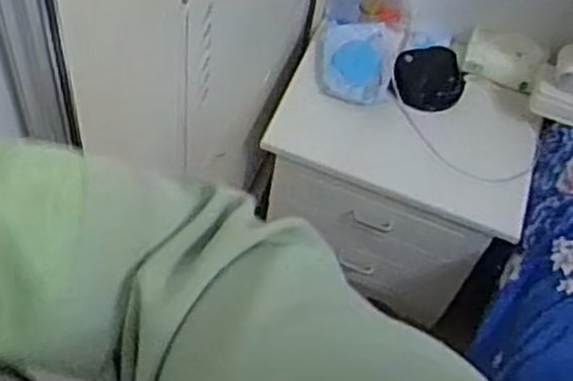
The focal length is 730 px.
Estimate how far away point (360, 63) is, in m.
1.388
